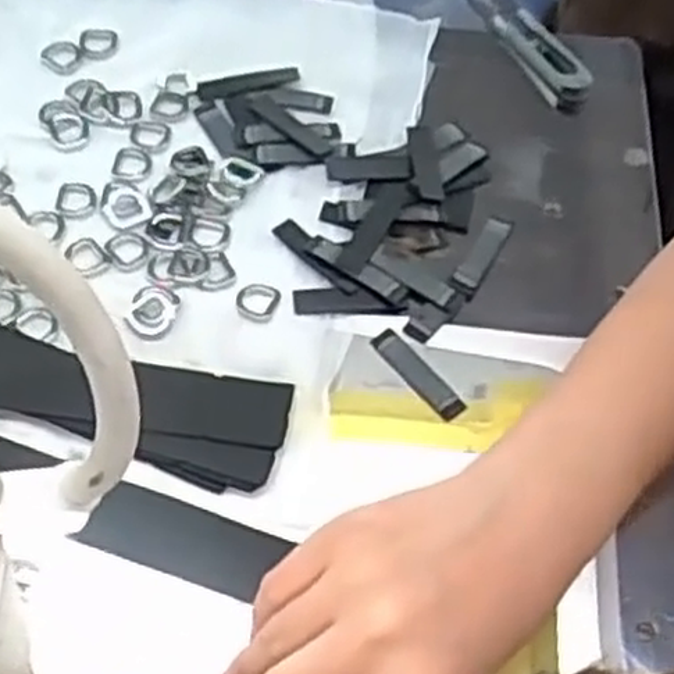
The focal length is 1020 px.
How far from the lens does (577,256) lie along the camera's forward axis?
48.5cm

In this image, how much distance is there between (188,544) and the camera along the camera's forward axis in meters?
0.394

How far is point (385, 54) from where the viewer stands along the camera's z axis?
21.52 inches

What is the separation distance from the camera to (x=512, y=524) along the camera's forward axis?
1.051ft

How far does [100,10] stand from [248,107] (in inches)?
3.98

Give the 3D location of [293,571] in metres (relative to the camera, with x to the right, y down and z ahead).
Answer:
(-0.014, 0.077, 0.332)

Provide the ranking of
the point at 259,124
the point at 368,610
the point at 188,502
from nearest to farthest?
1. the point at 368,610
2. the point at 188,502
3. the point at 259,124

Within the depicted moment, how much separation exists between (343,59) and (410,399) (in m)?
0.201

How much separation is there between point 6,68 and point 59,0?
1.95 inches

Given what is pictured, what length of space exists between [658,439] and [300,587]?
0.460 ft

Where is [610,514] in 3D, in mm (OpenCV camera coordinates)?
(95, 61, 347)

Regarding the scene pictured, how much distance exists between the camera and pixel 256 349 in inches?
17.21

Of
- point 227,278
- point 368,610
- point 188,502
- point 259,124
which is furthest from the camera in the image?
point 259,124

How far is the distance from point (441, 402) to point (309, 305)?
7.3 centimetres

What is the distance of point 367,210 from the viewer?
1.598 ft

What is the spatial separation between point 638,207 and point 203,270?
211mm

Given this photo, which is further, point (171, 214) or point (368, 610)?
point (171, 214)

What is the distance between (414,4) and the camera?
795 millimetres

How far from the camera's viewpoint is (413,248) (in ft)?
1.558

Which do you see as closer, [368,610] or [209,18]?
[368,610]

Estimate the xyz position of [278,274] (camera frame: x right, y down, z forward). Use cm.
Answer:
(-2.6, -2.7, 46.6)

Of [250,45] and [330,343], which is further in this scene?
[250,45]

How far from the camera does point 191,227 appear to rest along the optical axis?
47.9 cm
